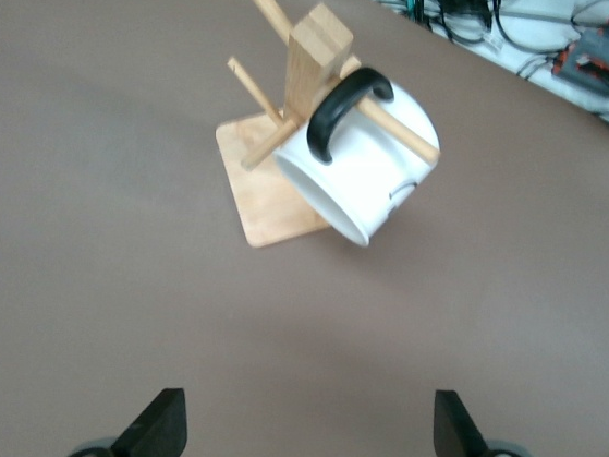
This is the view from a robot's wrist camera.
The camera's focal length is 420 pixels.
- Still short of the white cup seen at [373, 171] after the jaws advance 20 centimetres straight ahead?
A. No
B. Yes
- A.
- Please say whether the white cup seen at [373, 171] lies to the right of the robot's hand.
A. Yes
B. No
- A.
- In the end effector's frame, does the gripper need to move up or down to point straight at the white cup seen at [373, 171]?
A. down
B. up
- B.
